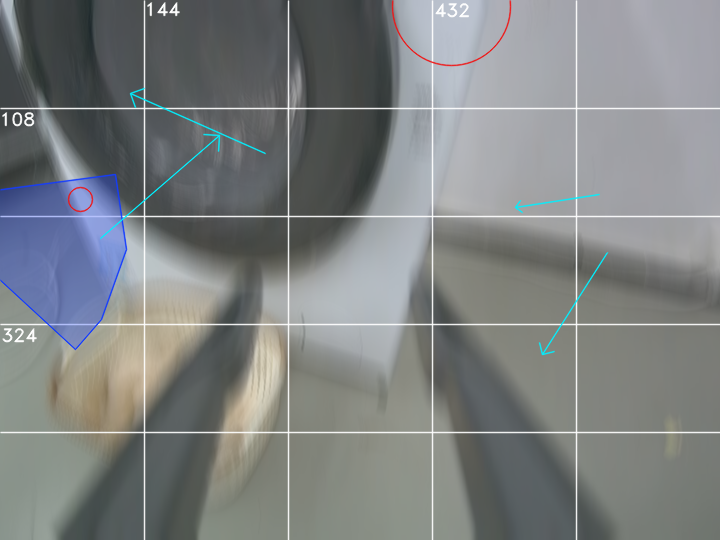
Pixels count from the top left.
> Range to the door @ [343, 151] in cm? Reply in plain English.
Maybe 37.4 centimetres.
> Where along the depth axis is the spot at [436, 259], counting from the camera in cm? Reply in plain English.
The spot at [436, 259] sits about 100.1 centimetres away.
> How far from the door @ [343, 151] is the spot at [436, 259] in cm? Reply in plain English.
That's roughly 67.0 centimetres.
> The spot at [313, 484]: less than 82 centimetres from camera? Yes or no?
yes
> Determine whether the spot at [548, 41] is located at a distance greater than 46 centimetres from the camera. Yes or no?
yes
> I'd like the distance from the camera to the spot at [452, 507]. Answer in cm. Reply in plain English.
Roughly 54.0 centimetres.
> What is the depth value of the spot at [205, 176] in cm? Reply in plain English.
It's 52.8 centimetres away.
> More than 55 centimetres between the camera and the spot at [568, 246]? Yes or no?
yes
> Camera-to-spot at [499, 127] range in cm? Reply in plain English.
86.5 centimetres or so.
